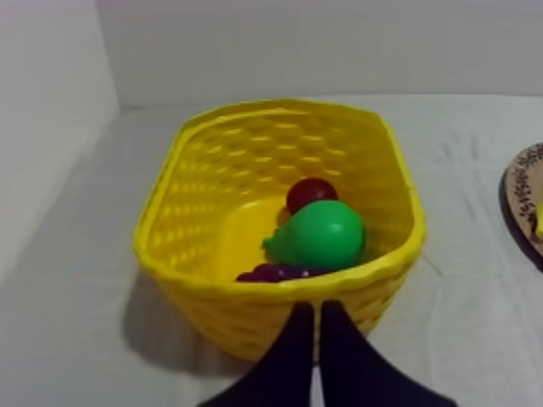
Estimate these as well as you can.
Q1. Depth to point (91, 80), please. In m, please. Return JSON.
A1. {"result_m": 0.605}

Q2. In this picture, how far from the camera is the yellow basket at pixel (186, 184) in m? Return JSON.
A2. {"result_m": 0.356}

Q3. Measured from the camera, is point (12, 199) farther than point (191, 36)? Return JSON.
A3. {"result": false}

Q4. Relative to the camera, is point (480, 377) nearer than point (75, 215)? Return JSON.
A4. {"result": true}

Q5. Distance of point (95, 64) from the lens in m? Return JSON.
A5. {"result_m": 0.614}

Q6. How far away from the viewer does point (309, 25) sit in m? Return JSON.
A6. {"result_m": 0.592}

